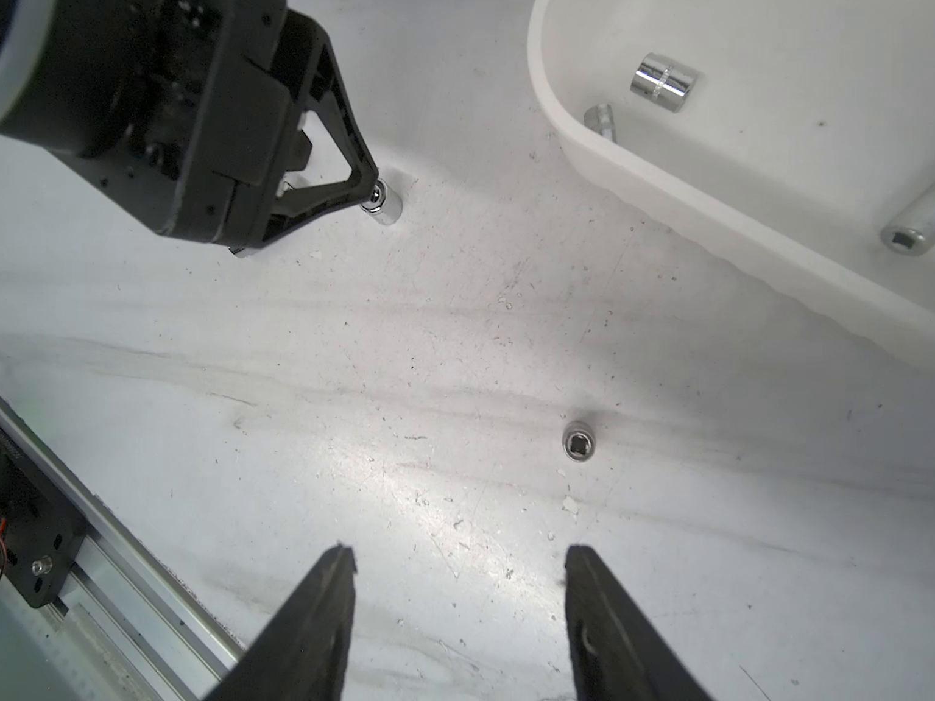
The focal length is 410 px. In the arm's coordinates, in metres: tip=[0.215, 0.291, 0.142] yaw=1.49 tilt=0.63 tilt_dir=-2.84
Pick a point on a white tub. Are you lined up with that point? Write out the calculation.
White tub: pixel (862, 72)
Where the gripper would land, going straight down: (526, 467)
Gap right in the image ≈ 0.156 m
Gap up in the image ≈ 0.172 m
Image right, in the arm's axes = (cos(yaw), sin(yaw)) = (cos(1.49), sin(1.49)) = (0.081, 0.997)
Image up, in the arm's axes = (-sin(yaw), cos(yaw)) = (-0.997, 0.081)
Move = gap right × image right + gap up × image up = 0.156 × (0.081, 0.997) + 0.172 × (-0.997, 0.081) = (-0.159, 0.169) m
Target = tip + move = (0.215, 0.291) + (-0.159, 0.169) = (0.056, 0.460) m
Length of the move = √((-0.159)² + 0.169²) = 0.232 m
Lined up (within 0.02 m)? 0.232 ≥ 0.02, so no
